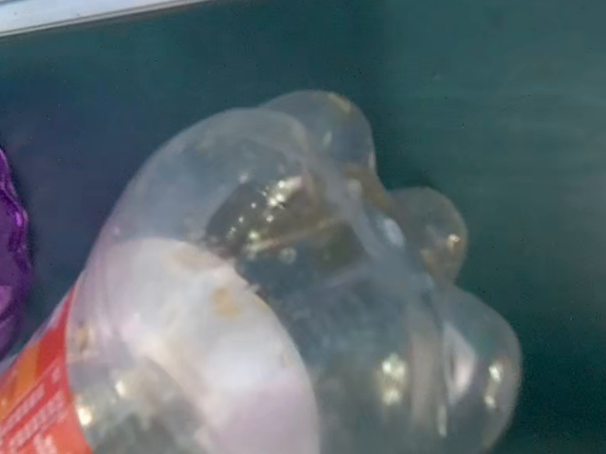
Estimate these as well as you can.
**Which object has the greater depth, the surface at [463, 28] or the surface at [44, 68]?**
the surface at [44, 68]

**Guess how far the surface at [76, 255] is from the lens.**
14.3 cm

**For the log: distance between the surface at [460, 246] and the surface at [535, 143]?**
2.1 cm

